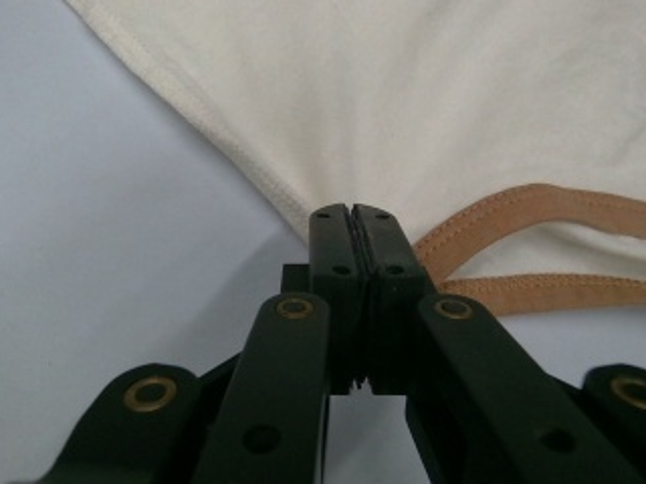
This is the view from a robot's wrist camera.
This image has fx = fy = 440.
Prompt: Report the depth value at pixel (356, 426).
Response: About 3.9 inches

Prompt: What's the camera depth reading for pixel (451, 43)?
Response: About 5.6 inches

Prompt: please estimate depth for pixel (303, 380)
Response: About 2.3 inches

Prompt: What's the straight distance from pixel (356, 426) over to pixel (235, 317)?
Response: About 1.5 inches

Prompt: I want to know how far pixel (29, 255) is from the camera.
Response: About 3.9 inches

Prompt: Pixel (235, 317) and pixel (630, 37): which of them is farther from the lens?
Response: Pixel (630, 37)

